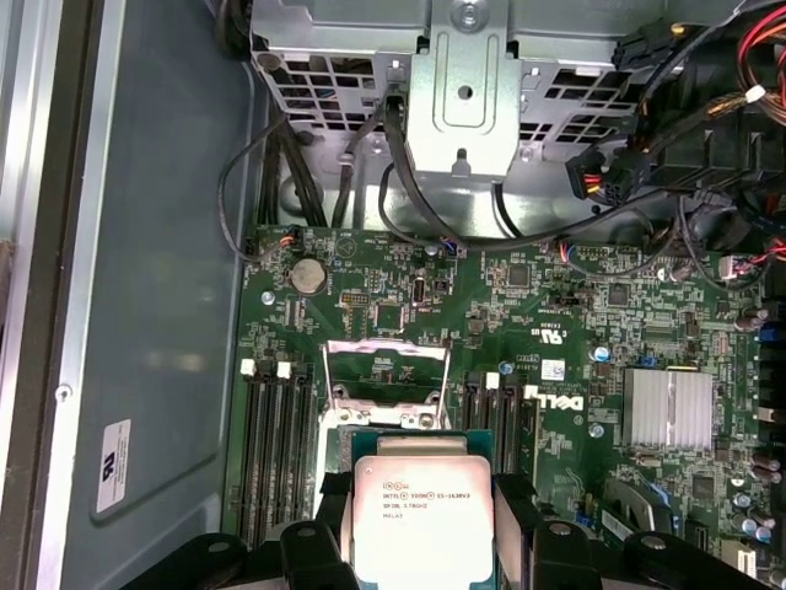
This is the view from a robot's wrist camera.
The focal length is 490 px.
Question: From this photo, how wide is the finned heat sink?
Answer: 4.7 cm

Question: Is it the metal drive cage or the finned heat sink that's farther from the camera?
Answer: the finned heat sink

